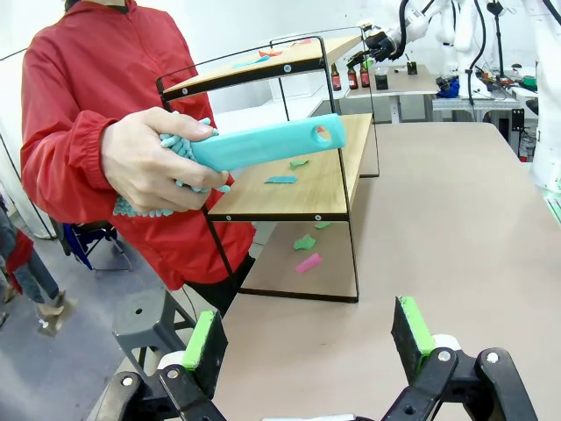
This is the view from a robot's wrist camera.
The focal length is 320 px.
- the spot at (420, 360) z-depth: 9.3 cm
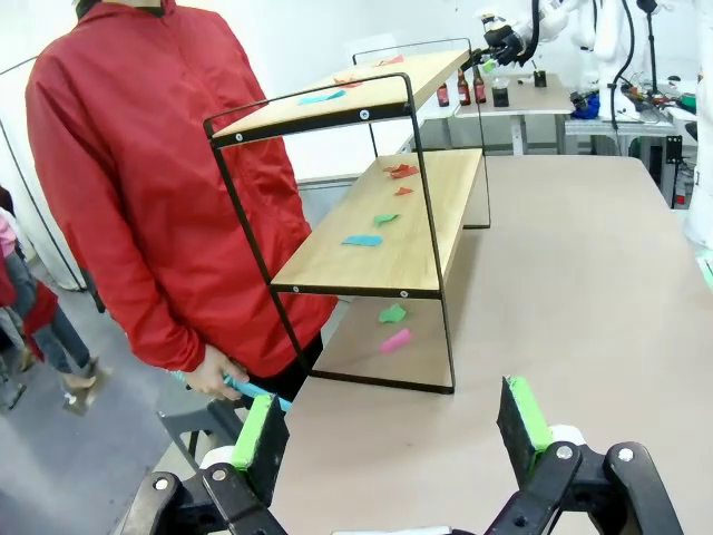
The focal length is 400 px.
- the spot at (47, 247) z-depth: 280.0 cm
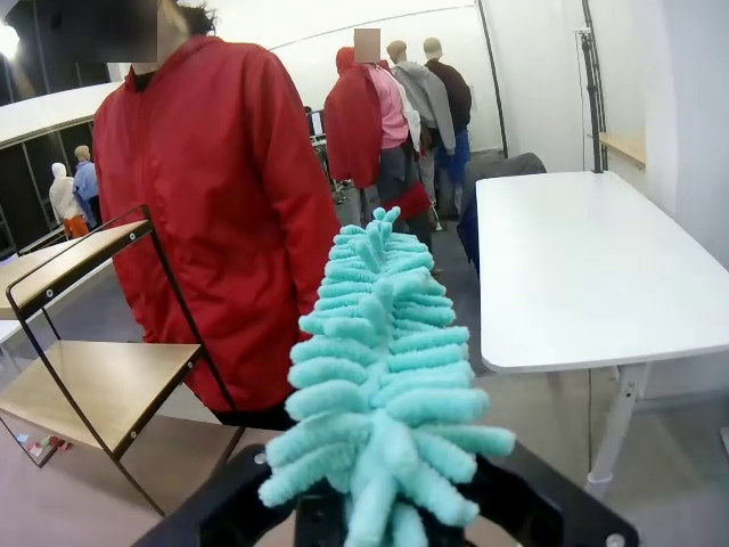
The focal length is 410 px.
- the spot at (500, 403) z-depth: 156.4 cm
